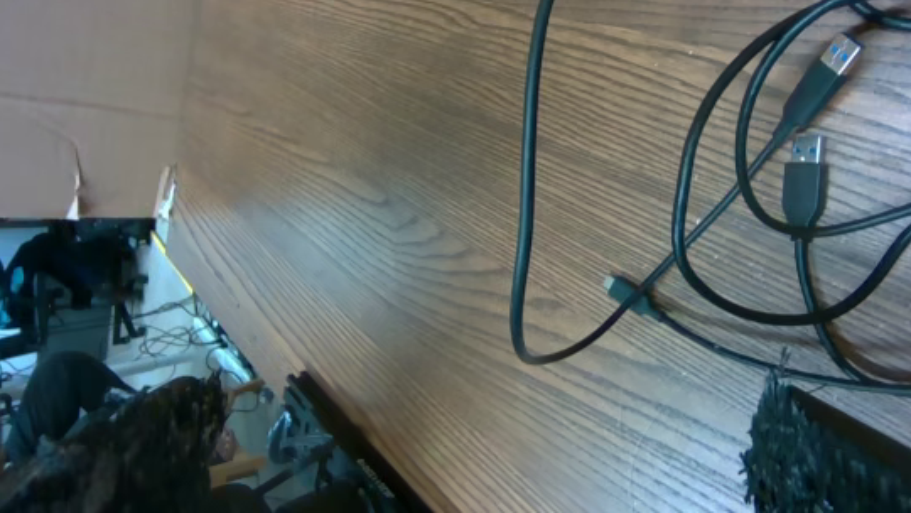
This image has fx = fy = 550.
**Question:** How far should the end effector advance along its axis to be level with the small black plug at (626,292), in inches?
**Answer:** 7.2

**Question:** Compared with the jaws, is the small black plug at (626,292) on the left or the right?
**Answer:** right

